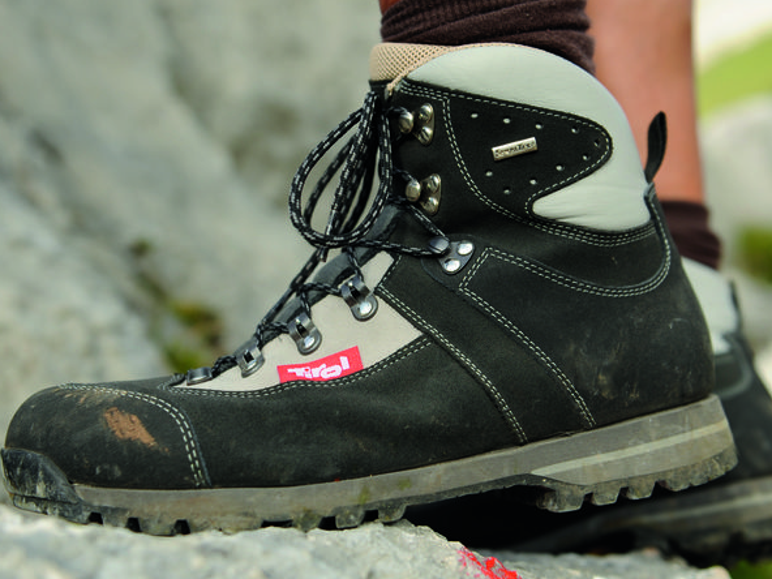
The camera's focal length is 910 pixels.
Input: So how long's the hiking boot seen at (424, 327)? Round it. Don't use digits.
Output: Twenty-nine centimetres
Input: Estimate how far the boot toe cap seen at (110, 438) lies from the boot pull loop seen at (655, 145) in the physical scene. Round it. Don't use digits.
Output: Twenty-seven centimetres
